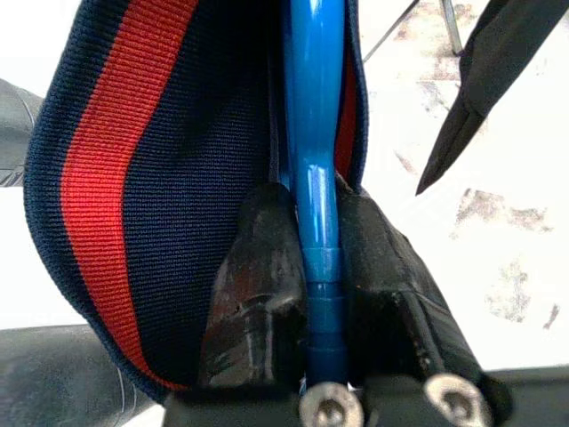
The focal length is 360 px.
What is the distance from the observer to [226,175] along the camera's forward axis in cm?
10.1

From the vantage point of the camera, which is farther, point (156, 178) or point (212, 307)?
point (156, 178)

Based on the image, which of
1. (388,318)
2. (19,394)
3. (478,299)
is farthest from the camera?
(478,299)

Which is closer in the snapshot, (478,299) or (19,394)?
(19,394)

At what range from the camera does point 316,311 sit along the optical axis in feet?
0.22

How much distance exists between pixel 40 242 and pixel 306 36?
64mm

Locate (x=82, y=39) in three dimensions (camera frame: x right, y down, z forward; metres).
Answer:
(-0.036, -0.030, 0.064)

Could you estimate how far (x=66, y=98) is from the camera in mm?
68

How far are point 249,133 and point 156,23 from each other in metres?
0.04

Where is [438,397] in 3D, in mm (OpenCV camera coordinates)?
(25, 30, 59)

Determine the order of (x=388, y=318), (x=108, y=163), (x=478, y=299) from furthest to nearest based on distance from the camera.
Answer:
(x=478, y=299) → (x=108, y=163) → (x=388, y=318)

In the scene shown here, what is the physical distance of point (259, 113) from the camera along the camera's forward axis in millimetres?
105

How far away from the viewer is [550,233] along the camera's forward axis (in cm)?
81.3

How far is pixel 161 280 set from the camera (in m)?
0.09

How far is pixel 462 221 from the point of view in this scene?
0.84m

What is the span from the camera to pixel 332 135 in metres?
0.07

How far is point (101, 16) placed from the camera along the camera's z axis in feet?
0.21

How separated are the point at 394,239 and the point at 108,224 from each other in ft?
0.20

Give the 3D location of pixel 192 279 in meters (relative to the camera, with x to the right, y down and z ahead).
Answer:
(-0.024, 0.018, 0.092)

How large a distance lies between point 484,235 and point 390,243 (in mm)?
877

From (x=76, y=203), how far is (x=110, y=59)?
3.0 cm

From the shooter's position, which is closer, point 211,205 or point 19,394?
point 211,205

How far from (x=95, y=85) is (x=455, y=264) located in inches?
34.00
